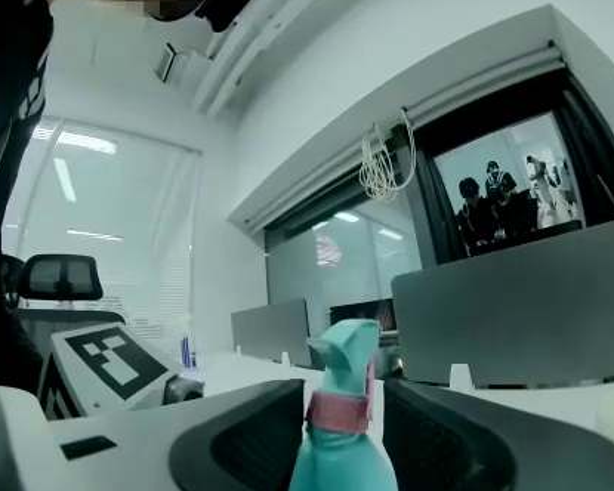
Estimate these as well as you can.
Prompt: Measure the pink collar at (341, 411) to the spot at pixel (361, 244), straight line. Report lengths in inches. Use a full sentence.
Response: A straight line from the pink collar at (341, 411) to the spot at pixel (361, 244) would be 50.3 in long.

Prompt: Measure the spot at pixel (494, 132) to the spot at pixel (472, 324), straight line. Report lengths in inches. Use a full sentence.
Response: A straight line from the spot at pixel (494, 132) to the spot at pixel (472, 324) would be 41.0 in long.

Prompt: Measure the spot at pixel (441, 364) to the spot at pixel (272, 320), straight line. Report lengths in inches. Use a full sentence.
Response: A straight line from the spot at pixel (441, 364) to the spot at pixel (272, 320) would be 27.0 in long.

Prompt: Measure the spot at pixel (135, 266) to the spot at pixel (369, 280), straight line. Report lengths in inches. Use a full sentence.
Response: A straight line from the spot at pixel (135, 266) to the spot at pixel (369, 280) would be 59.2 in long.

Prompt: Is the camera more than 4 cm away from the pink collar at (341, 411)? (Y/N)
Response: Y.

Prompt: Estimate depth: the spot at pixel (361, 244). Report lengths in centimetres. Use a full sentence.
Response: From the lens, the spot at pixel (361, 244) is about 132.0 cm away.

